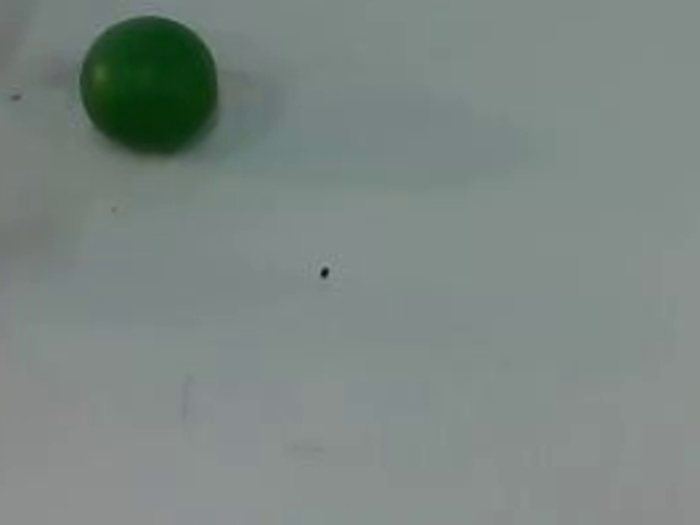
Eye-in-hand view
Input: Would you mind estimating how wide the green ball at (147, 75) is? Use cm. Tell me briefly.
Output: That'd be about 4.2 cm.
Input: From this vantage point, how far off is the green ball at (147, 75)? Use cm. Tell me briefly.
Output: 49.9 cm from the camera.
